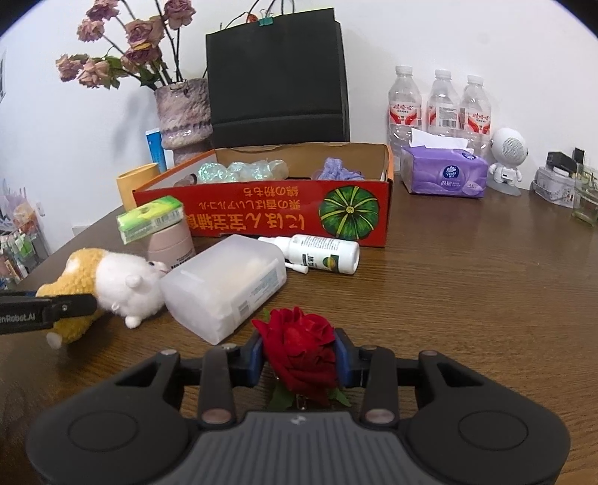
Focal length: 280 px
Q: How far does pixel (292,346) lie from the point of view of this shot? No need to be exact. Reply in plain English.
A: Approximately 5 in.
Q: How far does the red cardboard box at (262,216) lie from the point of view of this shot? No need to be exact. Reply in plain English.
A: Approximately 12 in.
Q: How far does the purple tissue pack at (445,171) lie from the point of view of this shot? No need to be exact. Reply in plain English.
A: Approximately 15 in.
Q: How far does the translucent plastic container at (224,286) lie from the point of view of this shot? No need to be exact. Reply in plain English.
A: Approximately 7 in.
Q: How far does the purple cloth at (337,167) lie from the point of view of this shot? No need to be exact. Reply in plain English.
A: Approximately 16 in.
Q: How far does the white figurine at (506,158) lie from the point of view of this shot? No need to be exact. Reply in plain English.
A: Approximately 16 in.
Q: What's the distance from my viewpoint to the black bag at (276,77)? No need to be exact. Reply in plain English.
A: It's roughly 16 in from the lens.
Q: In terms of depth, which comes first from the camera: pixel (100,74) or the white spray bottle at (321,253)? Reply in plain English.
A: The white spray bottle at (321,253) is nearer.
